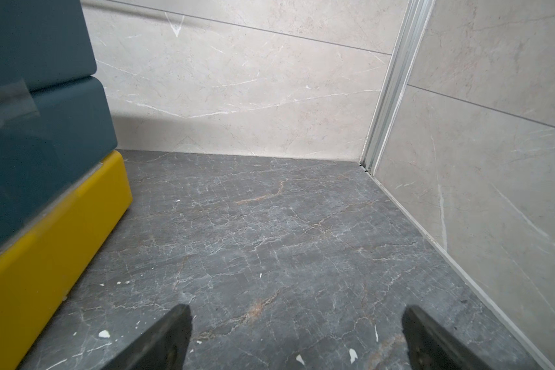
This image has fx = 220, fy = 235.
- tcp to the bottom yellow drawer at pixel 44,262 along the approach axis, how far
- roughly 0.062 m
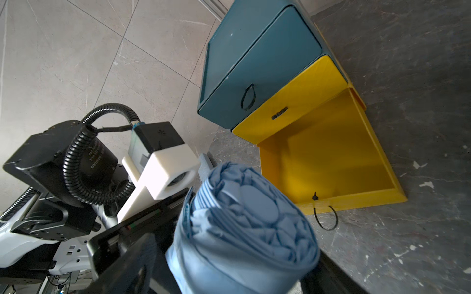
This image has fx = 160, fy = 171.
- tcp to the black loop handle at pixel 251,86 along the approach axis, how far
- roughly 0.188 m
